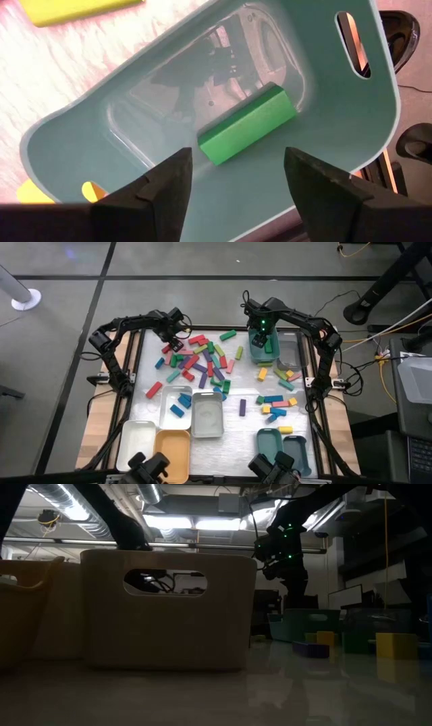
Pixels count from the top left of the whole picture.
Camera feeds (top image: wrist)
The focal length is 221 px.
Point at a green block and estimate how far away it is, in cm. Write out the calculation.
Location: (246, 131)
Endpoints: (205, 152), (288, 98)
Span in the image = sqrt((288 - 205)^2 + (152 - 98)^2) = 99 px
Real span: about 9.1 cm
Distance = focal length * real span / span in the image = 221 * 9.1 / 99 = 20.3 cm
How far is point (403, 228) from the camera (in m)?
0.045
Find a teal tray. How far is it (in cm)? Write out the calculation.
Location: (358, 135)
Endpoints: (106, 190), (382, 26)
Span in the image = sqrt((382 - 106)^2 + (190 - 26)^2) = 321 px
Real span: about 20.2 cm
Distance = focal length * real span / span in the image = 221 * 20.2 / 321 = 13.9 cm
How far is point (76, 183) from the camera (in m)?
0.146
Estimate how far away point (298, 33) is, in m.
0.179
